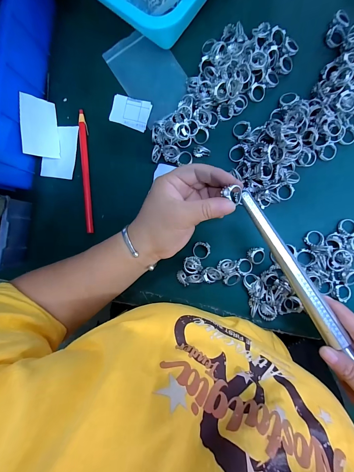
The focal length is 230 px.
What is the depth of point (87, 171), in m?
0.322
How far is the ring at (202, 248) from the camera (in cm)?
31.1
